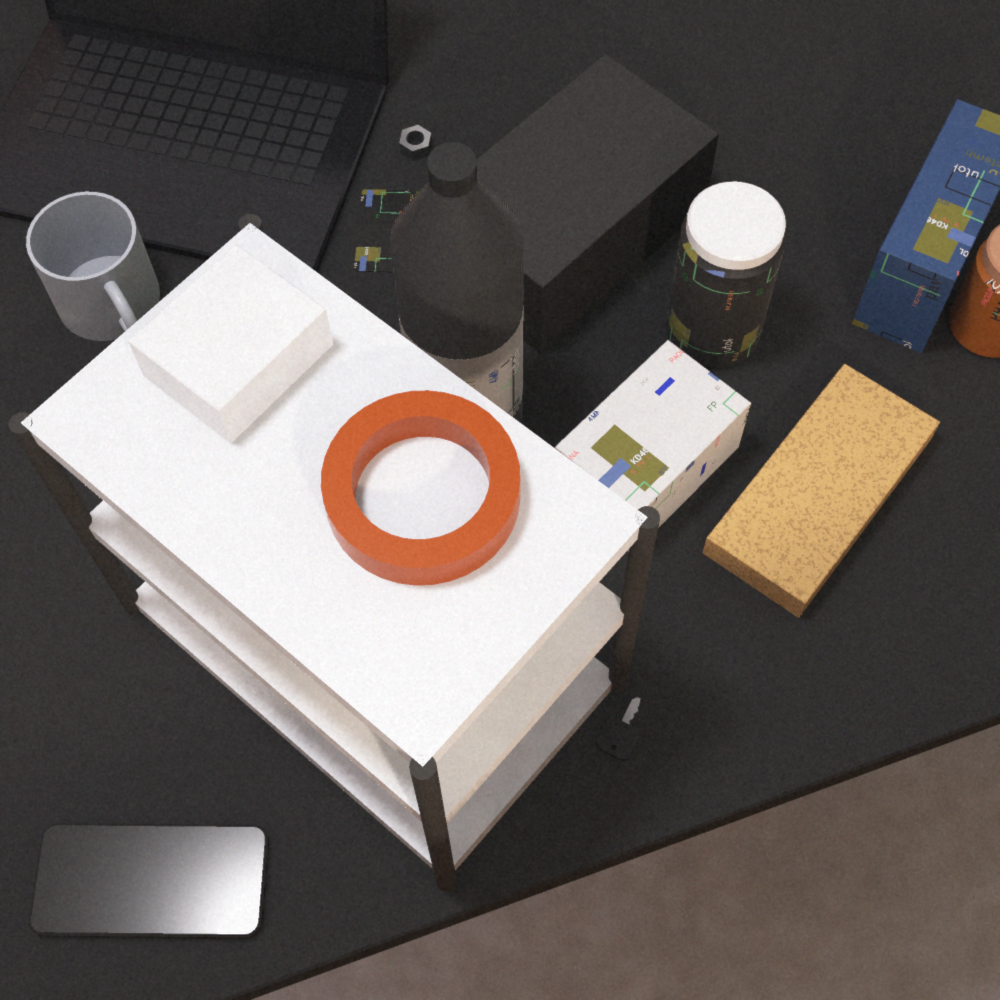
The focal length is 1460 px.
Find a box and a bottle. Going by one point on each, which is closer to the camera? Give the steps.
Box: at (660, 432), depth ≈ 107.4 cm
Bottle: at (463, 277), depth ≈ 92.8 cm
Comparison: 92.8 < 107.4
Closer: bottle
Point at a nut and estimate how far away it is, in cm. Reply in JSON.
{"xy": [415, 136], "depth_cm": 128.3}
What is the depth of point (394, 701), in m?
0.765
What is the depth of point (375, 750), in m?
0.888
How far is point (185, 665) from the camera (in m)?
1.071
